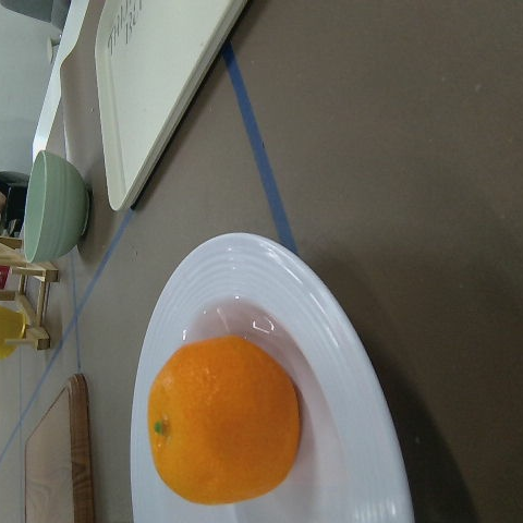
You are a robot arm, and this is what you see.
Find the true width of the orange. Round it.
Looks like 0.07 meters.
